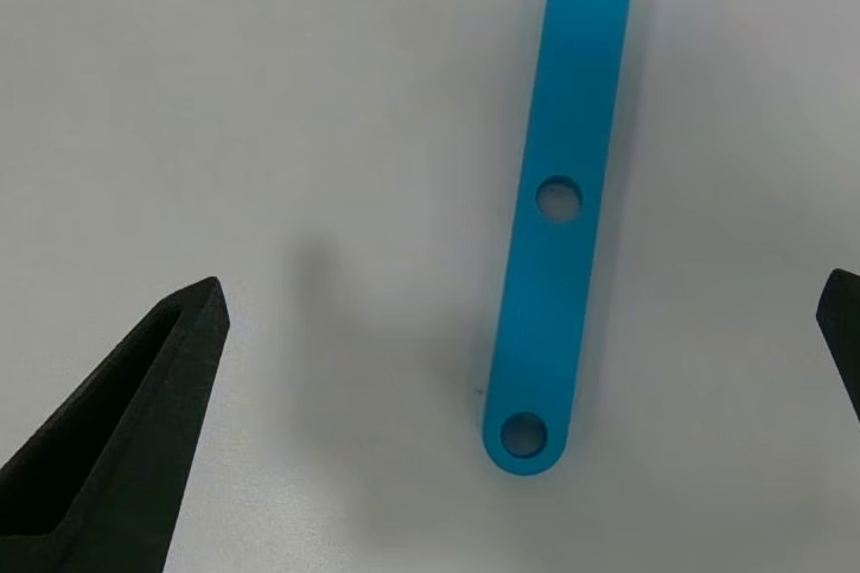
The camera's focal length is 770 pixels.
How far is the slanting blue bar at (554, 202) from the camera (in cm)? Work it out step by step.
Actual span: about 1.7 cm
Edges: (518, 197), (599, 209)
Span in pixels = sqrt((599 - 518)^2 + (209 - 197)^2) = 82 px
Distance from the camera = focal length * actual span / span in pixels = 770 * 1.7 / 82 = 16.0 cm
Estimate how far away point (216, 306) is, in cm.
12.3
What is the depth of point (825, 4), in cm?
17.7
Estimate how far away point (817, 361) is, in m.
0.171
